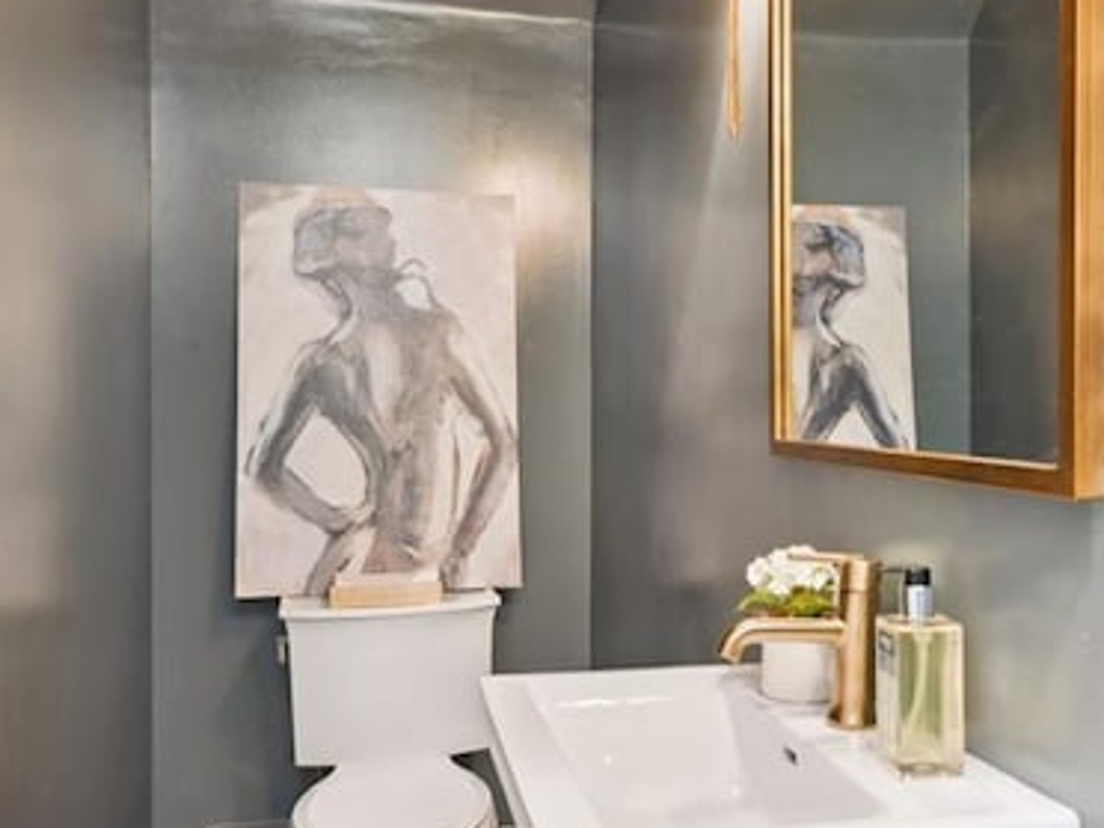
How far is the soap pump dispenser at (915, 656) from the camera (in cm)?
101.6
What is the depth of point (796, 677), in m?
1.28
